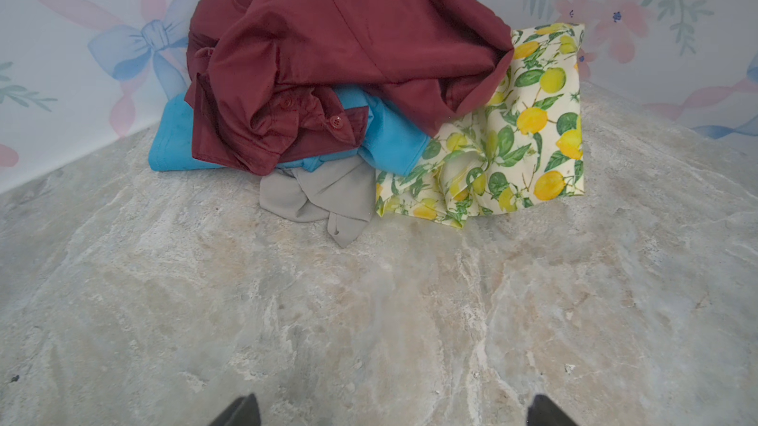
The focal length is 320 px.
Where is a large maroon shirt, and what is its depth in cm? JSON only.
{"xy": [338, 37], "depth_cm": 26.7}
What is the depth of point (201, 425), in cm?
23.0
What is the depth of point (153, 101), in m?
0.43
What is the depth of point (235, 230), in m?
0.32
